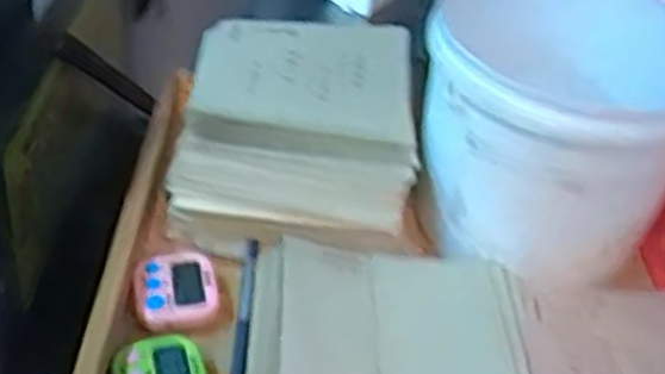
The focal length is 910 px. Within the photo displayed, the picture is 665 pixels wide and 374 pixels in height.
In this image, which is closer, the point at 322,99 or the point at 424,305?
the point at 424,305

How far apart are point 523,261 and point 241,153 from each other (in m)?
0.235

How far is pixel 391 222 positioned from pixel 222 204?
12.8cm

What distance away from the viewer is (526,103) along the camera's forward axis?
610 millimetres

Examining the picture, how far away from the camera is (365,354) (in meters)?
0.633

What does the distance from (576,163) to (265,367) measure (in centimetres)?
25.8

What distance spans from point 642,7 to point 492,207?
0.221 m

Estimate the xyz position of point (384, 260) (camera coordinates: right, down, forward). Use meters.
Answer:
(0.039, 0.055, 0.694)

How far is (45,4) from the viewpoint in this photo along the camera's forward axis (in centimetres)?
105.9

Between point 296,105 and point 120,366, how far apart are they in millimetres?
279

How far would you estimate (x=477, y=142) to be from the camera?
657 mm

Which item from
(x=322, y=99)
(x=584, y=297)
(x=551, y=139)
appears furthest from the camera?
(x=322, y=99)

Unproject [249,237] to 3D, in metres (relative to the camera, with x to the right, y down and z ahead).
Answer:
(-0.064, 0.039, 0.709)

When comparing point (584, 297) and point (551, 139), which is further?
point (584, 297)

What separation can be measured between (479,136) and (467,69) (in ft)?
0.160

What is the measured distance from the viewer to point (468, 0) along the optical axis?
758 millimetres

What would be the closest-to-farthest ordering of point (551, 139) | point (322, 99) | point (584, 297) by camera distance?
1. point (551, 139)
2. point (584, 297)
3. point (322, 99)

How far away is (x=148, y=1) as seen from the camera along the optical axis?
1.846 metres

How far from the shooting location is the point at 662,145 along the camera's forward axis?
60.8 cm

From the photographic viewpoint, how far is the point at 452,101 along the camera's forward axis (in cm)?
65.4

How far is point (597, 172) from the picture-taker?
62.9 centimetres

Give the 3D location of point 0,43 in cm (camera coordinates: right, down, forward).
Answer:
(-38.3, -16.6, 103.8)

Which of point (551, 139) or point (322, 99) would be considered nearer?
point (551, 139)
